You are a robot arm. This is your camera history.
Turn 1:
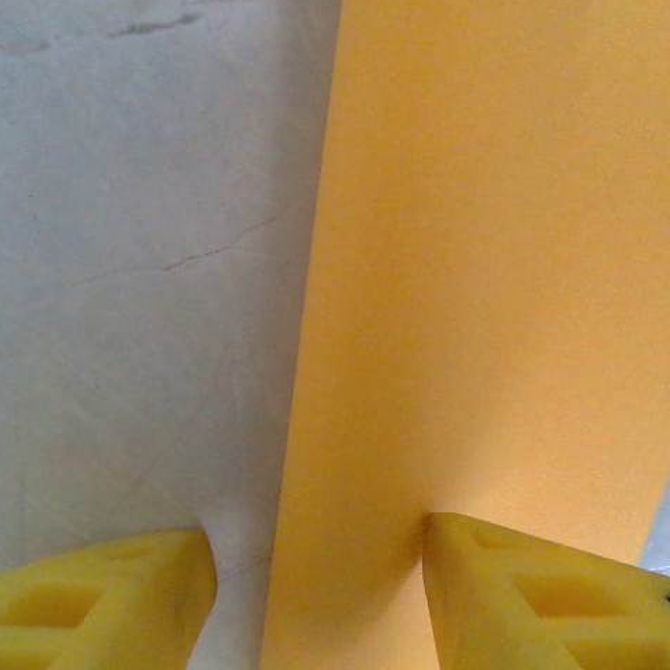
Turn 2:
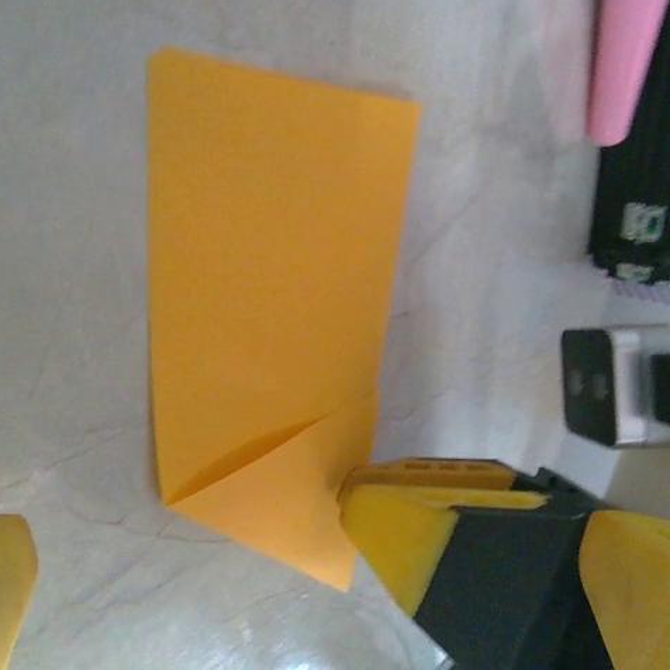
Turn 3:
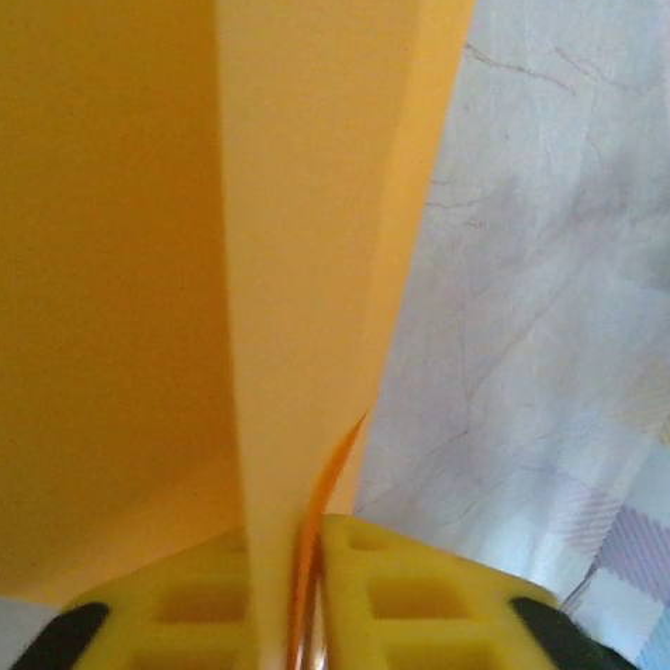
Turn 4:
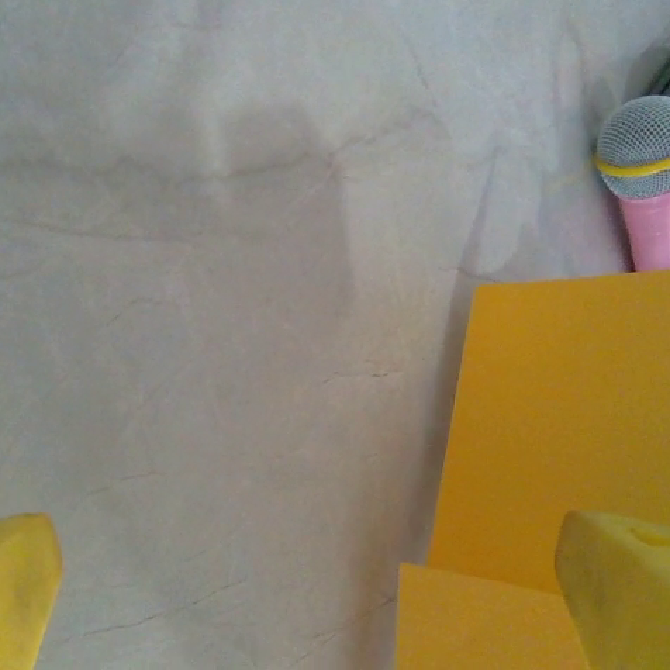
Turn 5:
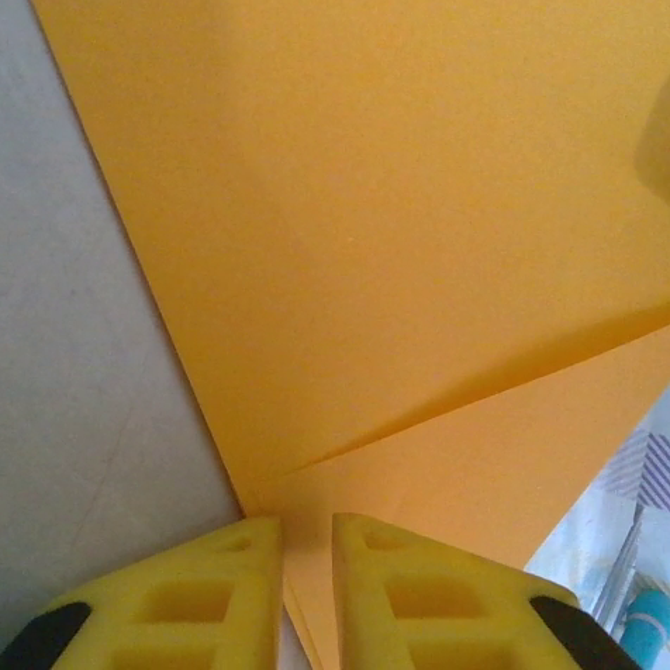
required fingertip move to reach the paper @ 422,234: Right: 2 cm, up: 5 cm and forward: 2 cm.
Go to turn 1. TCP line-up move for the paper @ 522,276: Right: 3 cm and up: 4 cm.
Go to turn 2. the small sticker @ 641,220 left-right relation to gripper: Right.
